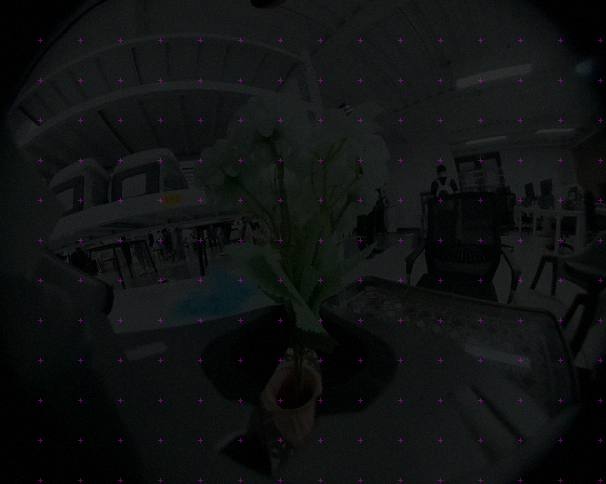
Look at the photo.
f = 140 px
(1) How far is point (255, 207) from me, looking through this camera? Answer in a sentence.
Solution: Point (255, 207) sits 9.7 cm from the camera.
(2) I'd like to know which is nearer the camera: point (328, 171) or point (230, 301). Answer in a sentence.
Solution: Of point (328, 171) and point (230, 301), the lower depth value goes to point (328, 171).
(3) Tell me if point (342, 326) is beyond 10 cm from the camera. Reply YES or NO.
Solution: NO
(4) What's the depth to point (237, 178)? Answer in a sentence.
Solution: Along the camera's viewing axis, point (237, 178) is 8.9 cm out.
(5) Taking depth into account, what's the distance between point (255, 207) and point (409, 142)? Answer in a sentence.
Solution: Point (255, 207) and point (409, 142) are 453.9 cm apart.
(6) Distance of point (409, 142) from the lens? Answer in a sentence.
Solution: In camera coordinates, point (409, 142) has a depth of 269.5 cm.
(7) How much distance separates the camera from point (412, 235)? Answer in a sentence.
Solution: Point (412, 235) is at a depth of 279.4 cm.
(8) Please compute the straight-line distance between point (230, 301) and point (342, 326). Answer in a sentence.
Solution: A string stretched from point (230, 301) to point (342, 326) would measure 47.6 cm.
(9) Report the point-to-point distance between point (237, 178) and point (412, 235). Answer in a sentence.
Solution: The straight-line distance between point (237, 178) and point (412, 235) is 369.4 cm.
